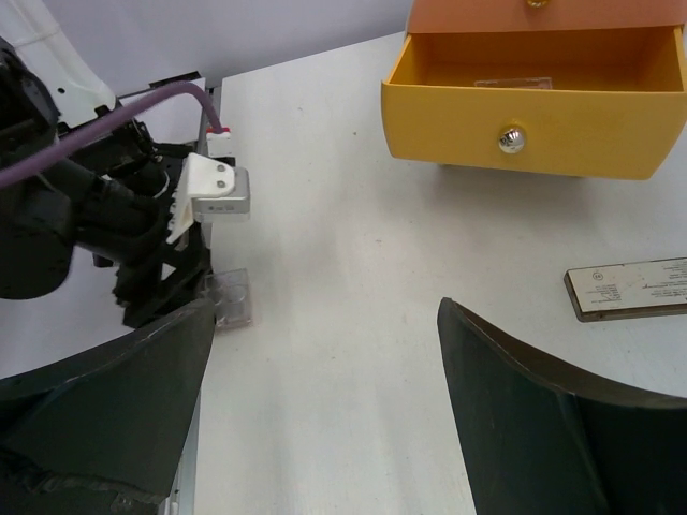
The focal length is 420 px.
Question: Are the camera and point [536, 376] separated by more than 17 cm? Write 1 for yes and 0 for no.
Answer: 0

Question: Tell me how far into the scene point [632, 281] sits, measured from the camera. Use centimetres. Number only.
Answer: 37.9

Question: Say whether point [356, 388] sits closer to the lens than point [503, 459] does. Write 1 for yes and 0 for no.
Answer: 0

Question: How much is the distance from point [632, 281] to point [503, 459] (centimetres)? Number only.
Answer: 36.7

Question: Using depth, how far is point [536, 376] from point [356, 388] (centimetres)? Number only.
Answer: 31.3

Question: How far away from the viewer does point [498, 124] sit (centimetres)? Number only.
Answer: 33.7

Question: Report the point-to-point distance between point [321, 386] and point [41, 409]. Use centimetres. Number only.
Answer: 33.8

Question: Quick one: point [321, 386] or point [41, 409], which is farther out from the camera?
Answer: point [321, 386]

